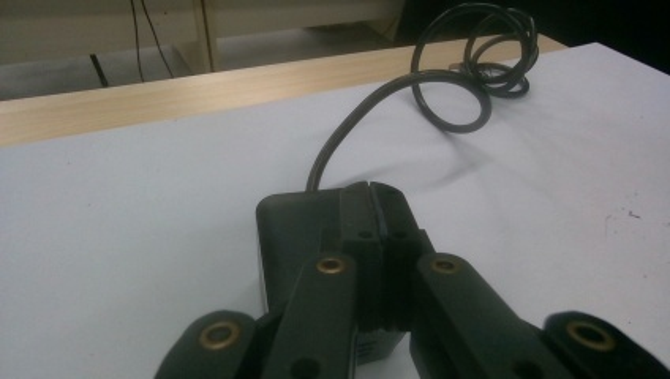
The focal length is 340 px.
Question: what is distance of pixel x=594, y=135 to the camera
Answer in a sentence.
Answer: Pixel x=594, y=135 lies at roughly 32.6 cm from the camera.

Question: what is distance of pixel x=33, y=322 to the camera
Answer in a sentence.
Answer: Pixel x=33, y=322 lies at roughly 15.4 cm from the camera.

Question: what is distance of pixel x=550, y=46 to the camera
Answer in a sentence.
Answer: Pixel x=550, y=46 lies at roughly 52.2 cm from the camera.

